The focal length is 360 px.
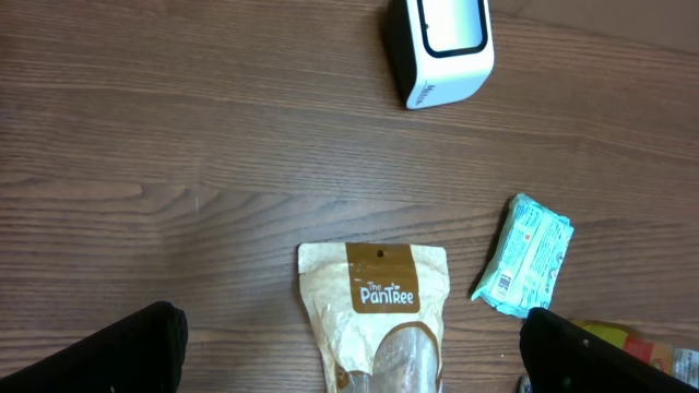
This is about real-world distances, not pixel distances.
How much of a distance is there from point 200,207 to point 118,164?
0.081m

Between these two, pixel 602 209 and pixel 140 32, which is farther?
pixel 602 209

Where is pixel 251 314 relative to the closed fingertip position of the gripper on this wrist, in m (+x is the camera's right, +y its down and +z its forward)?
(-0.088, 0.071, 0.221)

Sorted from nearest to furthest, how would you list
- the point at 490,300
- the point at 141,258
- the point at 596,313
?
the point at 141,258 < the point at 490,300 < the point at 596,313

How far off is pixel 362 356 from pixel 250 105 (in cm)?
25.4

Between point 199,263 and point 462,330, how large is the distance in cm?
26.4

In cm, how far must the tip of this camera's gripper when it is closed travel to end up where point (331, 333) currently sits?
20.9

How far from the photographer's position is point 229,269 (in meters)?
0.320

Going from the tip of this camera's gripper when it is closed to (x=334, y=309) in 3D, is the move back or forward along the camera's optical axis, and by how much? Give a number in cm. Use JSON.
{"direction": "forward", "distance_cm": 20.0}

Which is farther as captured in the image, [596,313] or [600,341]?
[596,313]

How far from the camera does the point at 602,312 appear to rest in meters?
0.404

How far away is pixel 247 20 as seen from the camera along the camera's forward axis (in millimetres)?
367

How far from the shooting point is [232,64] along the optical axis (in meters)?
0.355

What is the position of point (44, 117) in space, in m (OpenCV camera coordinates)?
(-0.267, -0.070, 0.306)

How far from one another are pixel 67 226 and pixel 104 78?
138mm

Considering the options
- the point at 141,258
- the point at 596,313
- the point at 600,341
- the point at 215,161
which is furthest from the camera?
the point at 596,313

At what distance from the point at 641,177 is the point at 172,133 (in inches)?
22.04

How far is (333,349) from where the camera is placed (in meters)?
0.285

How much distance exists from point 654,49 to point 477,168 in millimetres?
359

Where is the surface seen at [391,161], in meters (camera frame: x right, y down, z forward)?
(0.043, -0.039, 0.376)

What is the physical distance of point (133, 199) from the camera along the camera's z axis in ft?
1.021

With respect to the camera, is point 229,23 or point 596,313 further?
point 596,313

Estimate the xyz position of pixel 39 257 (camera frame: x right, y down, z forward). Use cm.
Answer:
(-25.4, 4.9, 28.6)

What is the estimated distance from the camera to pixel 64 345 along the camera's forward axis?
28.0cm

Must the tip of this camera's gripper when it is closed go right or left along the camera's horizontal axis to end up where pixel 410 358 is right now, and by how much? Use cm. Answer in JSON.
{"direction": "right", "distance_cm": 5.5}

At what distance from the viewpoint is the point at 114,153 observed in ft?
1.031

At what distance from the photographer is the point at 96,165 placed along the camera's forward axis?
1.014ft
